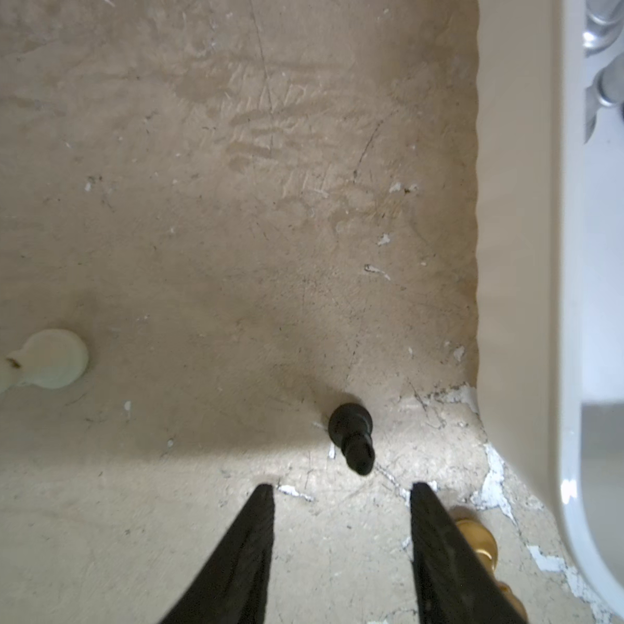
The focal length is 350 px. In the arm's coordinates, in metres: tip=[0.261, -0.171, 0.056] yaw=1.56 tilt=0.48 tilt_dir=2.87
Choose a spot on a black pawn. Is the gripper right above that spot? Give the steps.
Black pawn: at (350, 438)
Where the gripper would land: (332, 445)
Gap right in the image ≈ 0.005 m
Gap up in the image ≈ 0.007 m
Image right, in the arm's axes = (cos(yaw), sin(yaw)) = (cos(1.56), sin(1.56)) = (0.011, 1.000)
Image up, in the arm's axes = (-sin(yaw), cos(yaw)) = (-1.000, 0.011)
Move = gap right × image right + gap up × image up = 0.005 × (0.011, 1.000) + 0.007 × (-1.000, 0.011) = (-0.007, 0.005) m
Target = tip + move = (0.261, -0.171) + (-0.007, 0.005) = (0.254, -0.166) m
Length of the move = √((-0.007)² + 0.005²) = 0.009 m
Lined up (within 0.02 m)? 0.009 < 0.02, so yes
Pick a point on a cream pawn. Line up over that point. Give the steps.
Cream pawn: at (35, 360)
Where the gripper would land: (332, 445)
Gap right in the image ≈ -0.095 m
Gap up in the image ≈ 0.035 m
Image right, in the arm's axes = (cos(yaw), sin(yaw)) = (cos(1.56), sin(1.56)) = (0.011, 1.000)
Image up, in the arm's axes = (-sin(yaw), cos(yaw)) = (-1.000, 0.011)
Move = gap right × image right + gap up × image up = -0.095 × (0.011, 1.000) + 0.035 × (-1.000, 0.011) = (-0.036, -0.095) m
Target = tip + move = (0.261, -0.171) + (-0.036, -0.095) = (0.225, -0.266) m
Length of the move = √((-0.036)² + (-0.095)²) = 0.102 m
Already lined up (within 0.02 m)? 0.102 ≥ 0.02, so no
